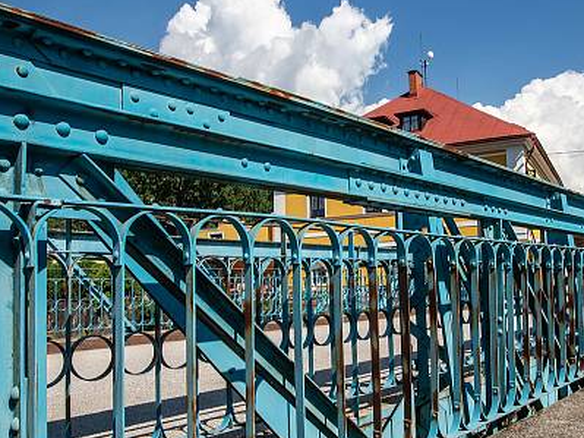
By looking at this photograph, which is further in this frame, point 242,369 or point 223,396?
point 223,396

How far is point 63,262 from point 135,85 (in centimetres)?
221

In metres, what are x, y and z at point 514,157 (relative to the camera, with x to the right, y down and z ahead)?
(11.50, -3.15, 29.20)

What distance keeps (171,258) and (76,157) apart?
1.57ft

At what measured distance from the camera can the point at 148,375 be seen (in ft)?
26.9

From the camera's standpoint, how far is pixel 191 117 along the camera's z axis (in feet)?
7.57

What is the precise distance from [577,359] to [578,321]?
0.34 meters

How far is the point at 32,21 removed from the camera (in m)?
1.88

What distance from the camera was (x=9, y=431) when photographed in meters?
1.71

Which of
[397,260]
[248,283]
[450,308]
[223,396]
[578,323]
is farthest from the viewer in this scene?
[223,396]

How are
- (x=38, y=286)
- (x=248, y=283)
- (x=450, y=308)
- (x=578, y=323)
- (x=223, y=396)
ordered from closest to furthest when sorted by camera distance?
(x=38, y=286) < (x=248, y=283) < (x=450, y=308) < (x=578, y=323) < (x=223, y=396)

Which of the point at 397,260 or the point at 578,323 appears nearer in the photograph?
the point at 397,260

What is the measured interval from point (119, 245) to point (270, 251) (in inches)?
148

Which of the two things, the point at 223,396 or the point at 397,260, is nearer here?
the point at 397,260

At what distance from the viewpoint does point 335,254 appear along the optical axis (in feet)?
8.45

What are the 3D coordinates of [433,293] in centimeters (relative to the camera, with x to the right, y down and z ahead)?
(79, 42, 314)

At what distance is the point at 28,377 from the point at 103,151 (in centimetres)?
76

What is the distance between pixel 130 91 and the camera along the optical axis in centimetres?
215

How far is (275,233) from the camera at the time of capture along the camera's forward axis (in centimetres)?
1090

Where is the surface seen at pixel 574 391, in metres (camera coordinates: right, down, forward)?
(2.56, 1.56, 4.95)

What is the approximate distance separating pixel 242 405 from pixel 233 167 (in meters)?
3.70

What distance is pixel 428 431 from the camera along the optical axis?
3.22 m

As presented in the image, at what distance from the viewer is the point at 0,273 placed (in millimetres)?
1775
